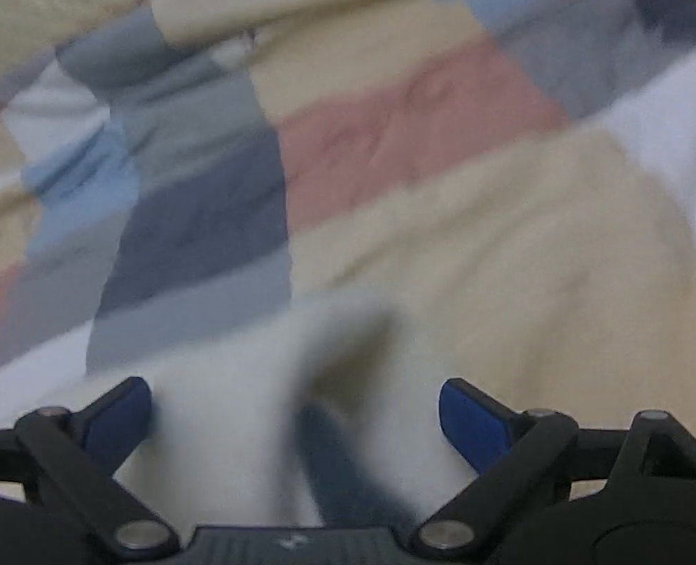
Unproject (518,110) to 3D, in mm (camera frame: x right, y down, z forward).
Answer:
(142, -139, 394)

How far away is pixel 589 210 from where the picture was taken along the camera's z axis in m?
0.270

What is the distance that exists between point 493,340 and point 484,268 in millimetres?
53

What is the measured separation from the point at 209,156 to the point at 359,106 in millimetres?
157

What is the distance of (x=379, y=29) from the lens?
1.712ft

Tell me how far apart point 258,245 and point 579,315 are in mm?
235

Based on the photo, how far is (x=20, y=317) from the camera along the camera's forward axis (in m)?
0.434

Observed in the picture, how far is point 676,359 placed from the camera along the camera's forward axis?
0.634 feet

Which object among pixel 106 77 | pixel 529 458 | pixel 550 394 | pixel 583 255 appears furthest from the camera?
pixel 106 77

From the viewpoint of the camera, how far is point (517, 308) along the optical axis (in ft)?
0.775

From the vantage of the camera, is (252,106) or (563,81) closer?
(563,81)

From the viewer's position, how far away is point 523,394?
20.5 cm

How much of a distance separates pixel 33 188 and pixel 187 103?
246mm

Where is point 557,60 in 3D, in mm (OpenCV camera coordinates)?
(196, -200, 418)

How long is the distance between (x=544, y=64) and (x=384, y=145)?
174 mm

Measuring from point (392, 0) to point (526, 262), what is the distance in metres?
0.424

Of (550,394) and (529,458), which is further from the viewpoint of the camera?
(550,394)

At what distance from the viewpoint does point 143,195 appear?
19.56 inches

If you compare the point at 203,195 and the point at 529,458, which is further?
the point at 203,195

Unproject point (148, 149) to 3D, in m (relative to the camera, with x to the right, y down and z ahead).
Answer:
(-0.222, -0.150, 0.541)

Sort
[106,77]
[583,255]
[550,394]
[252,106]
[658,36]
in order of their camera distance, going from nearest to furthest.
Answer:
[550,394] < [583,255] < [658,36] < [252,106] < [106,77]

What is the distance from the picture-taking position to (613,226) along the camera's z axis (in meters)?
0.255

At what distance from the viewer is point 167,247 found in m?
0.416
